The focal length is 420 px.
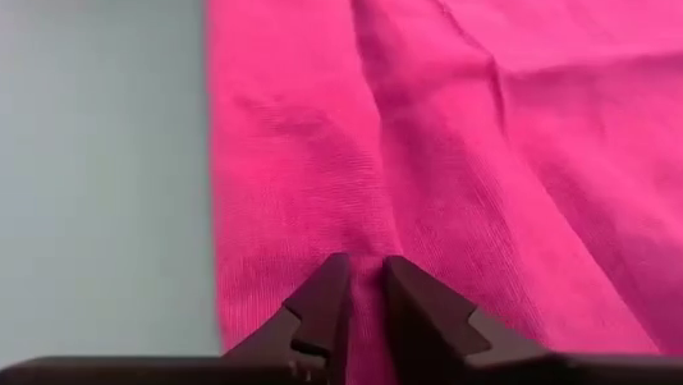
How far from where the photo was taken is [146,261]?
0.129 m

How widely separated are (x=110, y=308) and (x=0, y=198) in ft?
0.212

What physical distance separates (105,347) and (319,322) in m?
0.082

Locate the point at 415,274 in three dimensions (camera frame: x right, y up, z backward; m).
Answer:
(0.016, -0.018, -0.091)

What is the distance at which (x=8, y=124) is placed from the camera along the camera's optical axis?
16.0 cm

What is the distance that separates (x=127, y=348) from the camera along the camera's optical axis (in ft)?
0.374

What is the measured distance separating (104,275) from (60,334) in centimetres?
2.0

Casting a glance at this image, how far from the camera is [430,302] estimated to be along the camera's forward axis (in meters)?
0.077

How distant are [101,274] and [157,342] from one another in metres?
0.031

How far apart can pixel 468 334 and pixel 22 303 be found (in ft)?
0.426

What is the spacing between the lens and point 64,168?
150 millimetres

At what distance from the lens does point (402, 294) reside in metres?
0.085

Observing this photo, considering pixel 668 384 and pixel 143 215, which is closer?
pixel 668 384

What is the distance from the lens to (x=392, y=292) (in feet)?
0.304

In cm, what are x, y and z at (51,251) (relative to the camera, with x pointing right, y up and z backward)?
(-9.5, -1.9, -13.1)

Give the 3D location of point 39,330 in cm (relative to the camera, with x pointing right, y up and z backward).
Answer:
(-8.9, -4.0, -11.6)

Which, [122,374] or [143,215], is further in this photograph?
[143,215]

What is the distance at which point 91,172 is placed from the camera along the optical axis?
149 millimetres

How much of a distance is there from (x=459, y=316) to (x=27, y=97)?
0.623 ft

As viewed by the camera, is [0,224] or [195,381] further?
[0,224]

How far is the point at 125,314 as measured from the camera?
0.120 metres
